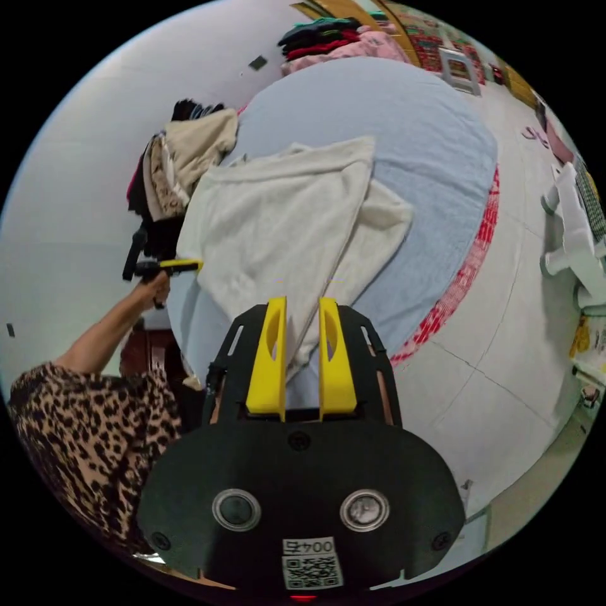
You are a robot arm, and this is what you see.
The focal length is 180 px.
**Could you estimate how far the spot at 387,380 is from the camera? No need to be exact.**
7cm or so.

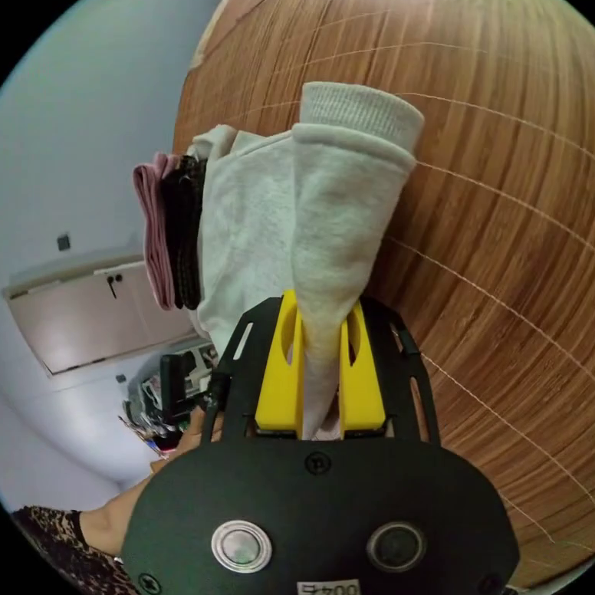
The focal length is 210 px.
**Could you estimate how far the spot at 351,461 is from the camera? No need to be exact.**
4cm or so.

